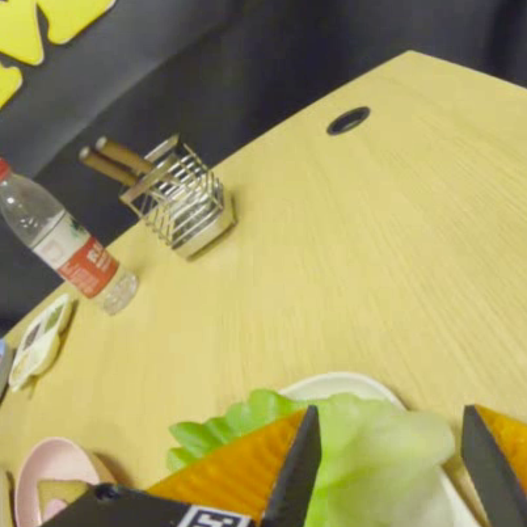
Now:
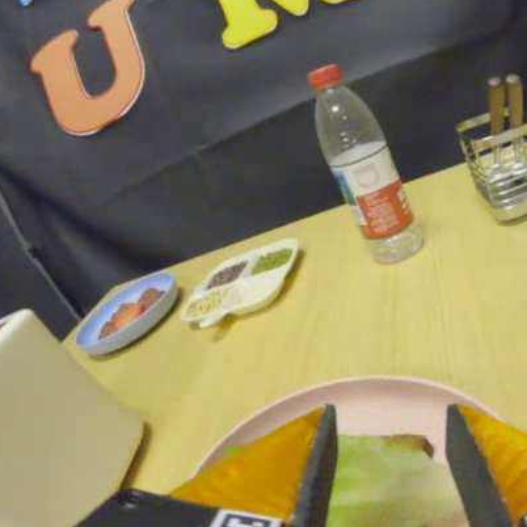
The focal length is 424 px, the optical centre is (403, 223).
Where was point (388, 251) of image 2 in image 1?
[110, 302]
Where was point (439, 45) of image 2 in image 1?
[163, 55]
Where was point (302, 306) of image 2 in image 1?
[71, 360]
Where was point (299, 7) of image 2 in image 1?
[36, 56]
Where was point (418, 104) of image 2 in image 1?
[158, 120]
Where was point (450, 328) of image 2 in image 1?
[123, 388]
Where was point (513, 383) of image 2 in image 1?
[142, 447]
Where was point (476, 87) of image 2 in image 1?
[209, 88]
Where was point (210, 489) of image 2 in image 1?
on the gripper
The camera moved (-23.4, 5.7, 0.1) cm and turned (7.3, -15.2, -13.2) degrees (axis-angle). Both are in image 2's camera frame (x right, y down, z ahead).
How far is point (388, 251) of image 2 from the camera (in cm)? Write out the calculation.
Same point in image 1: (110, 302)
Lens distortion: too large to triangulate
Estimated depth: about 44.8 cm
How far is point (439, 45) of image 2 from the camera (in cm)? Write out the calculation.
Same point in image 1: (163, 55)
Lens distortion: too large to triangulate
Estimated depth: about 71.5 cm
